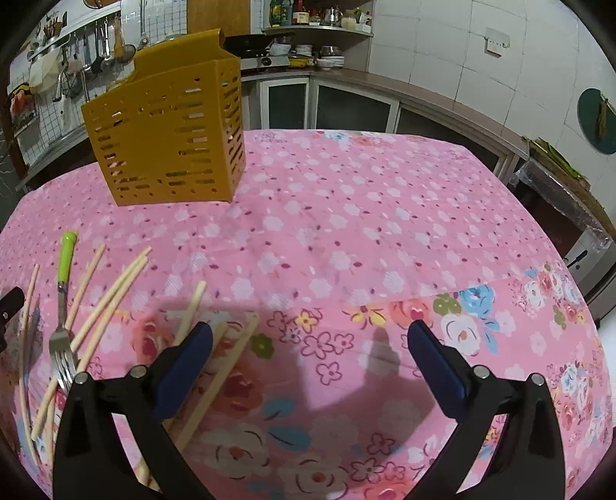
**Question:** please estimate depth for point column 428, row 123
**Answer:** Roughly 0.757 m from the viewpoint.

**Question:** Depth estimate for point column 193, row 435, please.
**Answer:** I'd estimate 0.087 m.

**Question:** Need the closer of point column 204, row 427 and point column 382, row 223 to the camera.
**Answer:** The nearer one is point column 204, row 427.

**Question:** Compute the depth of point column 204, row 436 in camera coordinates.
**Answer:** 0.088 m.

**Question:** For point column 147, row 136 and point column 321, row 431, whose distance to the camera is larger?
**Answer:** It would be point column 147, row 136.

**Question:** If I drew a straight line from point column 382, row 223 to point column 204, row 436, how long would it be?
**Answer:** ~0.205 m

